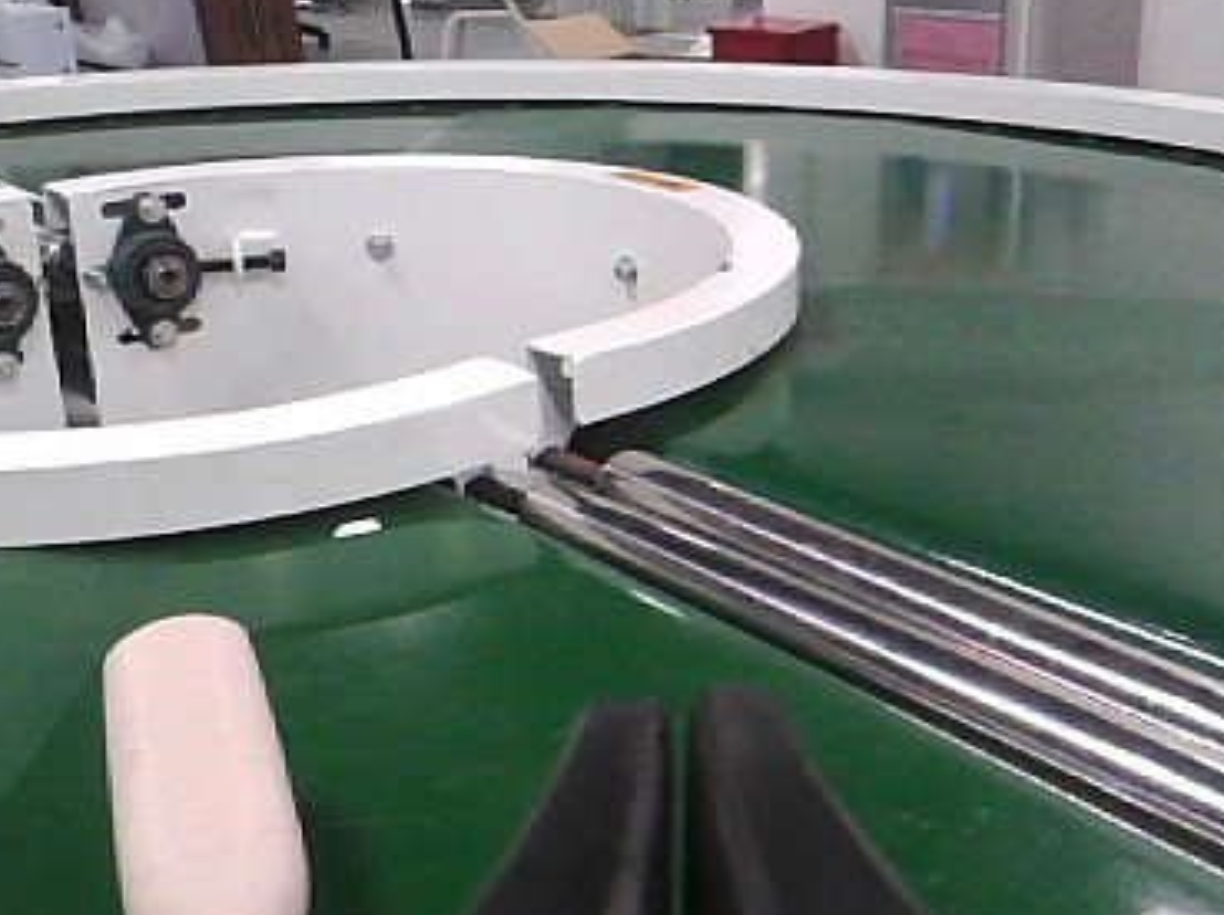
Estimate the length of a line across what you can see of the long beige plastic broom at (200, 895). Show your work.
Actual size ≈ 3.9 cm
Opposite edges: (122, 909), (309, 876)
Size in the image = √((309 − 122)² + (909 − 876)²) = 190 px
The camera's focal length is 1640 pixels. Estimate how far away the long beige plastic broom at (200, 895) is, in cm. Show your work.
Depth = focal length × actual size ÷ size in the image = 1640 × 3.9 ÷ 190 = 33.7 cm
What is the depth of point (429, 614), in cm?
57.0
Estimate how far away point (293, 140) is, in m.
1.511
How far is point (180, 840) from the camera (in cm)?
35.2
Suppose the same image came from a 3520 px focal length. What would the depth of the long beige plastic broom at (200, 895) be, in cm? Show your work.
Depth = focal length × actual size ÷ size in the image = 3520 × 3.9 ÷ 190 = 72.3 cm
